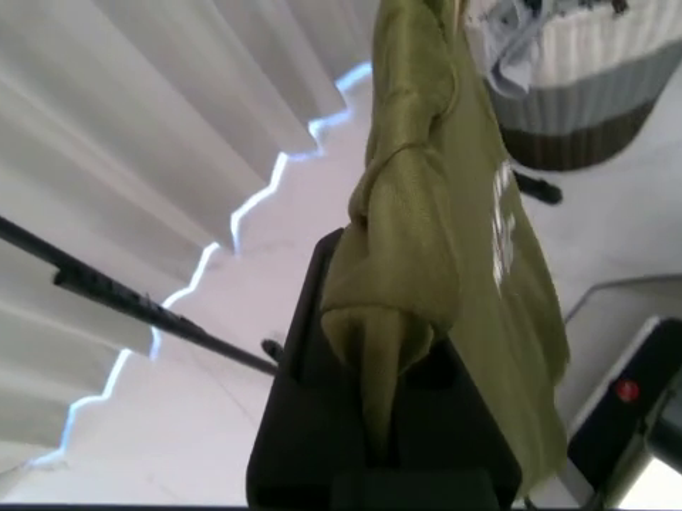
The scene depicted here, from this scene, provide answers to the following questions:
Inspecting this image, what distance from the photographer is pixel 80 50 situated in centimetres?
94.8

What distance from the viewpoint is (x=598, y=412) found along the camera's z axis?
698 millimetres

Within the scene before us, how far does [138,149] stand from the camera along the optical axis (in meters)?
1.135

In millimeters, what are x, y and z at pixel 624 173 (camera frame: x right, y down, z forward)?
(650, -188, 1095)

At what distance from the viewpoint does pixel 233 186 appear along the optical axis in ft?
4.655

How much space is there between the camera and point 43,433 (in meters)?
1.307

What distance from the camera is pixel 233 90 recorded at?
1256mm

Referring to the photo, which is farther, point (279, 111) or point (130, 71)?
point (279, 111)

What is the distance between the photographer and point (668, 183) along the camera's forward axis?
1.052 metres

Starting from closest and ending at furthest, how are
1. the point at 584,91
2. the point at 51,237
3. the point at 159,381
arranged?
the point at 584,91, the point at 51,237, the point at 159,381

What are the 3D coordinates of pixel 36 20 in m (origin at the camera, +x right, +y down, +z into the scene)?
(-0.601, -0.465, 0.868)

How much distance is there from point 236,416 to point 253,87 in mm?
894

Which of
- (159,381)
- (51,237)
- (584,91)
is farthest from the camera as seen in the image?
(159,381)

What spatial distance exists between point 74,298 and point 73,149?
406 mm

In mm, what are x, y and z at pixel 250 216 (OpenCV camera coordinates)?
(-292, -125, 1478)

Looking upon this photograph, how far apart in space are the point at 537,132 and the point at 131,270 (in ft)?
3.622

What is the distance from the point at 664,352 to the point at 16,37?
1.250 meters

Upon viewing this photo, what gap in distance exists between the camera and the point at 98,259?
47.18 inches

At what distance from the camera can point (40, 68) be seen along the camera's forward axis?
2.973ft

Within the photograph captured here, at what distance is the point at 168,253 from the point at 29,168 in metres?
0.452

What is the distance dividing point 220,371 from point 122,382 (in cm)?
35.5

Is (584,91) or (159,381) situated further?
(159,381)

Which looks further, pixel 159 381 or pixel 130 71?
pixel 159 381
